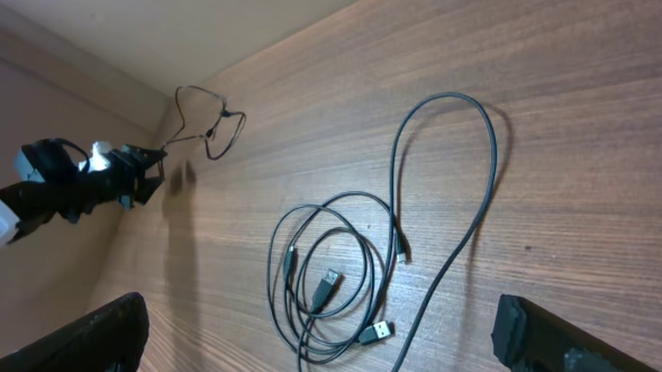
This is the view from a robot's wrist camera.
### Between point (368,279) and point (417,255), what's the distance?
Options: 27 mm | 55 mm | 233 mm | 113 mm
55 mm

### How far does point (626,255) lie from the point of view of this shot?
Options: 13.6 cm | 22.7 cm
22.7 cm

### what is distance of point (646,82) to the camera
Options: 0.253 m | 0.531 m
0.253 m

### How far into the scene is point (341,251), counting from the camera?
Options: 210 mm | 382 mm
382 mm

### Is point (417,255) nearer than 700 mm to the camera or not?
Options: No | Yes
Yes

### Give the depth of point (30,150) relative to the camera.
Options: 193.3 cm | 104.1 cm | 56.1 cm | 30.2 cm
56.1 cm

